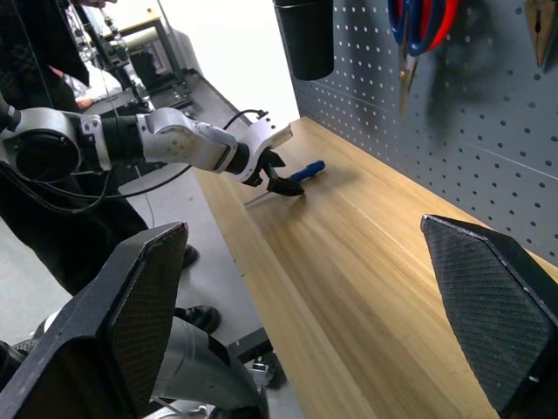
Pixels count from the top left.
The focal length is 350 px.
farther from viewpoint the surface at (466, 320) vs the surface at (407, 365): surface at (407, 365)
the surface at (235, 367) distance from viewpoint (cm): 55
larger camera distance the surface at (506, 61) or the surface at (323, 319): surface at (323, 319)
distant one of the surface at (488, 71), the surface at (364, 98): surface at (364, 98)
